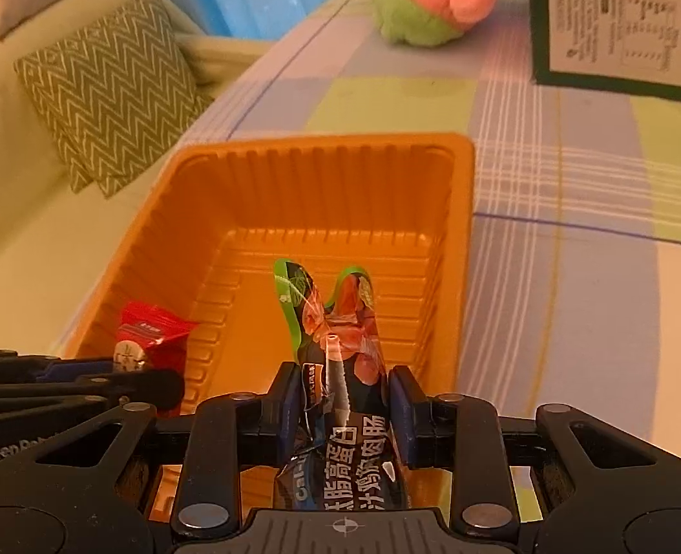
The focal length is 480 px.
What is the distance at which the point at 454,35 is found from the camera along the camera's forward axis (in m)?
0.455

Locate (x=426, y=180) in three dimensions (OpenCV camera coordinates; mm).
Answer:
(53, -60, 295)

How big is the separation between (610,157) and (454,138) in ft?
0.478

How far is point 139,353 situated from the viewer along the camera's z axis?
202 mm

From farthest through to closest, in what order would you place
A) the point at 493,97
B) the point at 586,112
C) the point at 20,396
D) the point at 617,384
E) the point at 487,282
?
the point at 493,97 → the point at 586,112 → the point at 487,282 → the point at 617,384 → the point at 20,396

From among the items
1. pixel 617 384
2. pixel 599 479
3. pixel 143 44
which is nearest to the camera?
pixel 599 479

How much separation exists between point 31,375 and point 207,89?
115.9cm

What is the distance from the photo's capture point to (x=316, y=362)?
0.138 m

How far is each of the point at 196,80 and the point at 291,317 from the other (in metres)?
1.212

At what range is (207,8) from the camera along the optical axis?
46.56 inches

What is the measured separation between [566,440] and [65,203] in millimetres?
1252

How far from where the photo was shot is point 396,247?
320mm

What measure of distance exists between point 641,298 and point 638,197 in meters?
0.086

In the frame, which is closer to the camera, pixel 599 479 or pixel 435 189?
pixel 599 479

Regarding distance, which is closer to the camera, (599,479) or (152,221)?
(599,479)

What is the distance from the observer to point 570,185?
0.315m

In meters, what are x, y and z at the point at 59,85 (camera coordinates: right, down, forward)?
(-0.629, -0.421, 0.889)

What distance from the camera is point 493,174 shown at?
33.7 centimetres

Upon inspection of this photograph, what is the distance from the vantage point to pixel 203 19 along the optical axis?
121.3 centimetres

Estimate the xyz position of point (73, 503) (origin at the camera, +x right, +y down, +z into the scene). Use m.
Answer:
(-0.038, 0.032, 0.055)

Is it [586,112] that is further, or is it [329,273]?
[586,112]

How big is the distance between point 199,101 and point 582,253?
108.3cm

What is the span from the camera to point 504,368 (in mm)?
253
